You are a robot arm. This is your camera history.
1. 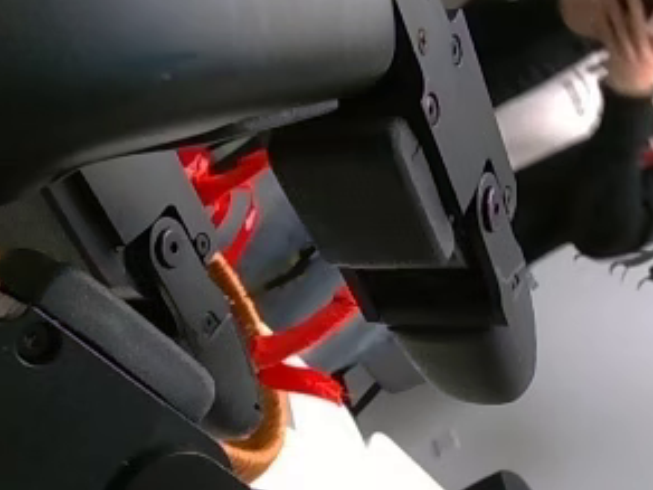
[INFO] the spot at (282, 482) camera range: 0.63 meters
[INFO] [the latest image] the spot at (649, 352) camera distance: 3.03 meters
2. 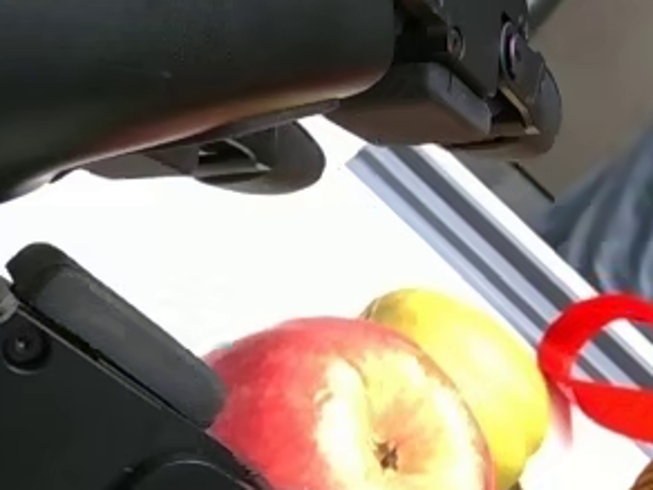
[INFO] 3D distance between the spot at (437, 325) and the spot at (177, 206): 0.11 meters
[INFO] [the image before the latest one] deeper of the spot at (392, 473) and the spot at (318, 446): The spot at (392, 473)
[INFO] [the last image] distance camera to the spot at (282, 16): 0.08 meters
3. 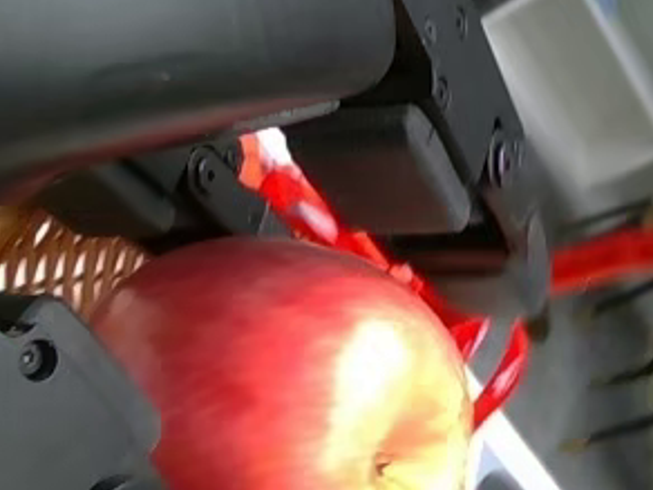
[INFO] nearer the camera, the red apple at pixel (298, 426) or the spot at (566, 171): The red apple at pixel (298, 426)
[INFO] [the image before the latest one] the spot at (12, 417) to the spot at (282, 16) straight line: 0.05 meters
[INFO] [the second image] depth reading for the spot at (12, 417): 0.09 meters
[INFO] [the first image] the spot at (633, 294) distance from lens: 3.20 meters
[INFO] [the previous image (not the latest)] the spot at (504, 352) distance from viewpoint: 0.27 meters
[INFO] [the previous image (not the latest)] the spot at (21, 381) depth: 0.09 meters
